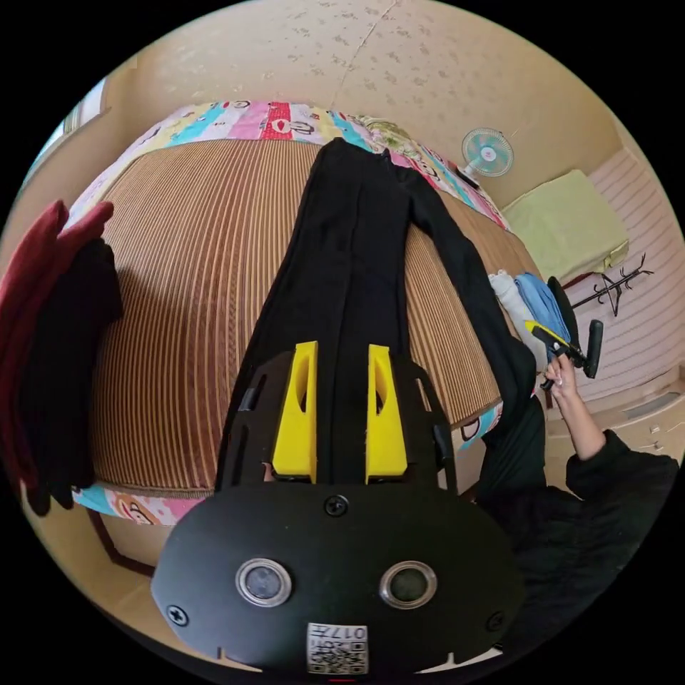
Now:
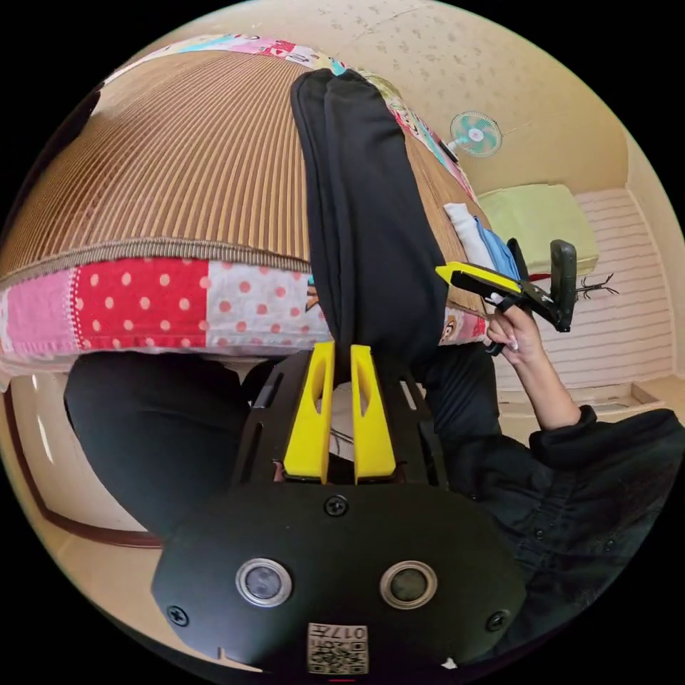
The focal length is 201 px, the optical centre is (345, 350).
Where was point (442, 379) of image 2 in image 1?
[498, 443]
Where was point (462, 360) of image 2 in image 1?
[515, 424]
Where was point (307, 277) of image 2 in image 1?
hidden
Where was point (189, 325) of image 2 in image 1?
hidden
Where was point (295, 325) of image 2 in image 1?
hidden
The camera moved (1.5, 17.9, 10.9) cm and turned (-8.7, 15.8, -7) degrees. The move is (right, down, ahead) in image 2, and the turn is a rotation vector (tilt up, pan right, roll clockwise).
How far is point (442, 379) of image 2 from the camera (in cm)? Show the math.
Same point in image 1: (498, 443)
Lens distortion: too large to triangulate
Depth ≈ 55.4 cm
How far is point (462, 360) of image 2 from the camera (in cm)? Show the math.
Same point in image 1: (515, 424)
Lens distortion: too large to triangulate
Depth ≈ 54.6 cm
